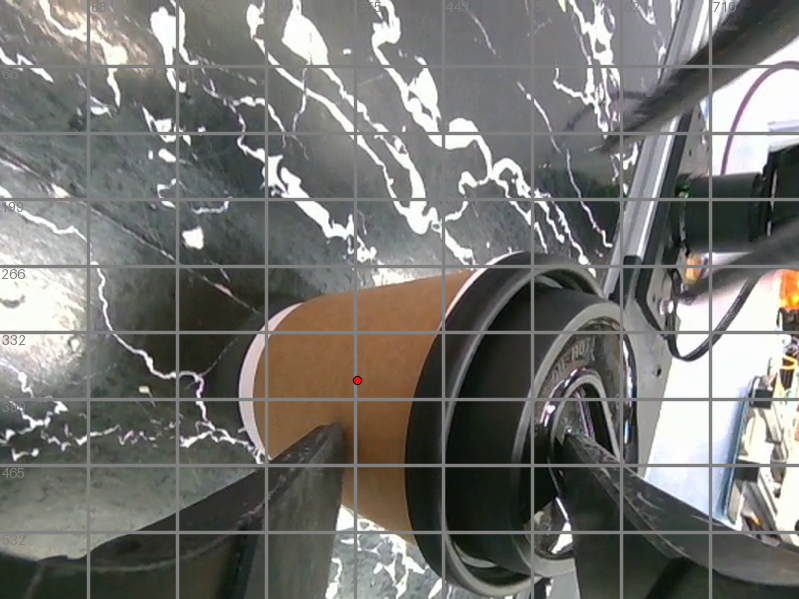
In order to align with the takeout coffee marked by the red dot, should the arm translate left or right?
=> Going by the photo, left.
